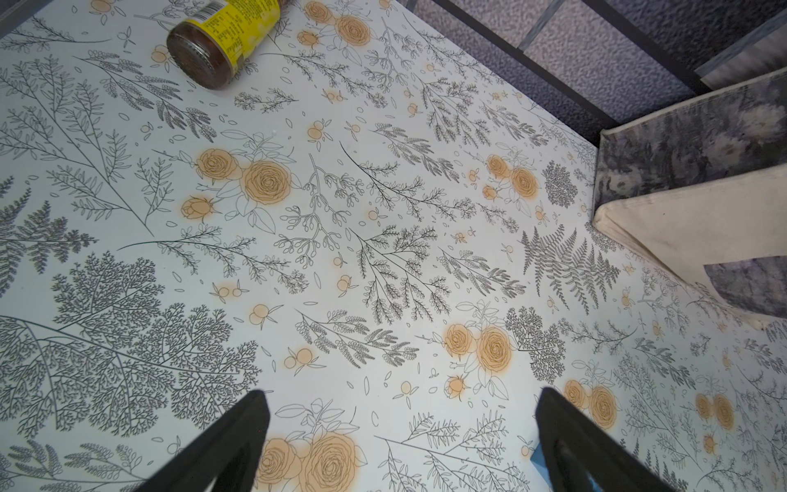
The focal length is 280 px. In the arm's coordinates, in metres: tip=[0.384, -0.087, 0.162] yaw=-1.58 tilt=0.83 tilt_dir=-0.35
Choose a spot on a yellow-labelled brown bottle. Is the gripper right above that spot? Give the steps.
Yellow-labelled brown bottle: at (214, 39)
Going straight down, the gripper lands at: (335, 364)
Offset right in the image: about -0.114 m
Offset up in the image: about 0.226 m
Image right, in the arm's axes = (cos(yaw), sin(yaw)) = (cos(-1.58), sin(-1.58)) = (-0.009, -1.000)
Image up, in the arm's axes = (-sin(yaw), cos(yaw)) = (1.000, -0.009)
Move = offset right * image right + offset up * image up = -0.114 * (-0.009, -1.000) + 0.226 * (1.000, -0.009) = (0.227, 0.112) m
Goal = tip + move = (0.384, -0.087) + (0.227, 0.112) = (0.611, 0.025) m
Length of the move = sqrt(0.227^2 + 0.112^2) = 0.253 m
Lined up (within 0.02 m)? 0.253 >= 0.02, so no
